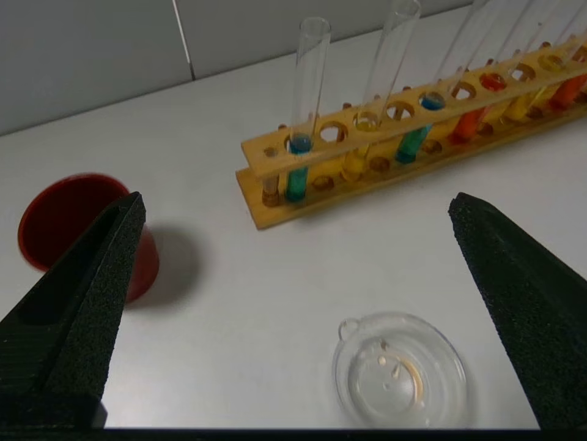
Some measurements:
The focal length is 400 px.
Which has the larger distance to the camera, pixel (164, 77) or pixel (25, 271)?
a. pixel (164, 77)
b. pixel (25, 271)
a
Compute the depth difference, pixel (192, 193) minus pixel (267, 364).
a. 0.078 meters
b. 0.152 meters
a
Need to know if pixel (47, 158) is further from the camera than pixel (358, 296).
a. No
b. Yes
b
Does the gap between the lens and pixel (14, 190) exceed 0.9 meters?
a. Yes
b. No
b
